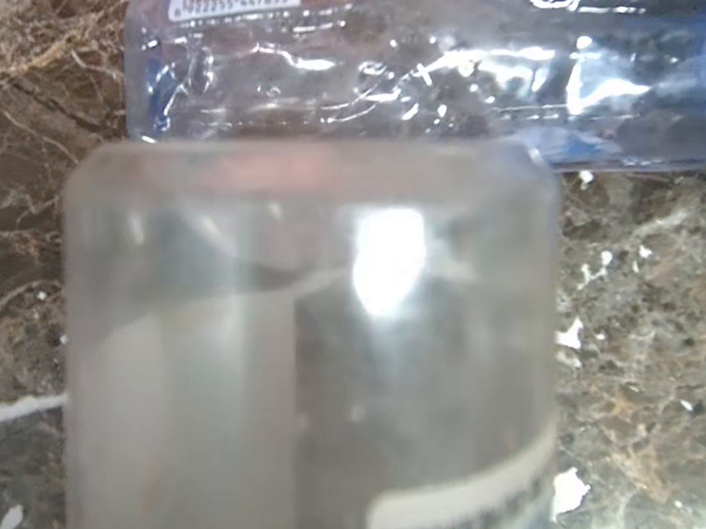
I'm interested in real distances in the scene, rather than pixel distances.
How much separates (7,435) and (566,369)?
0.16 metres

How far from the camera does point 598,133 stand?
13.6cm

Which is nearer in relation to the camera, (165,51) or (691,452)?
(165,51)

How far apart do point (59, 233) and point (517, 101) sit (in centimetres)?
13.6

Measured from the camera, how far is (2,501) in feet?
0.50

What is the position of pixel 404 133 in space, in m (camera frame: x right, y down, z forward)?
(0.012, -0.030, 0.128)

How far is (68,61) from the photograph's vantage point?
0.17 metres

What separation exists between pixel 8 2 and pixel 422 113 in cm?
14.8

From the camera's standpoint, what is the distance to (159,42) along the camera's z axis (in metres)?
0.12

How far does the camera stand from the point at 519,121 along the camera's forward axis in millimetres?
130

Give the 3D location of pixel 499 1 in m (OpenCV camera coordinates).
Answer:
(0.034, -0.058, 0.124)

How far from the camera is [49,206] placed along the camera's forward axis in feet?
0.53

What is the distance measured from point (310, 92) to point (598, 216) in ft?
0.34

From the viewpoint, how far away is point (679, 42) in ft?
0.42

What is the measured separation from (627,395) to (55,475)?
16.4 centimetres

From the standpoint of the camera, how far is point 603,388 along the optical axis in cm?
17.2

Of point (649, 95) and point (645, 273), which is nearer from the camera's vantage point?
point (649, 95)

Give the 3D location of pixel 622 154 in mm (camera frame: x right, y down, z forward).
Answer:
(67, -27, 142)

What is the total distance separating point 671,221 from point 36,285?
7.72 inches

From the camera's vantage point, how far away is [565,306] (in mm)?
173
